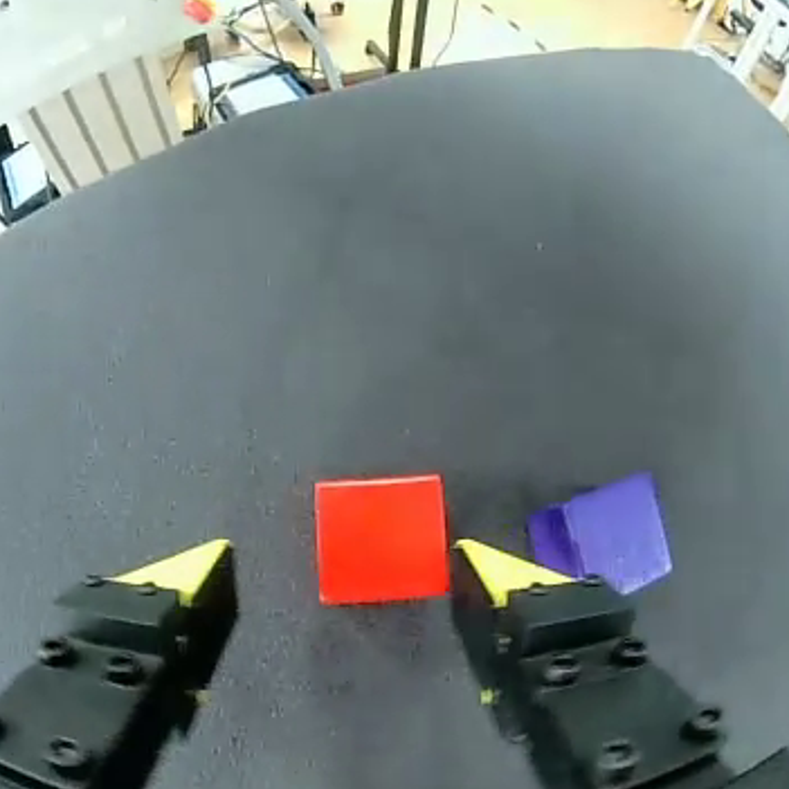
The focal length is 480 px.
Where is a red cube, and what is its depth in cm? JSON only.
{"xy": [381, 540], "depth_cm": 10.6}
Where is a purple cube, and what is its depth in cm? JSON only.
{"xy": [605, 536], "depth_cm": 10.6}
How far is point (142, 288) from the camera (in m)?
0.162
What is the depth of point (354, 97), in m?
0.204
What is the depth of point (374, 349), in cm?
15.5
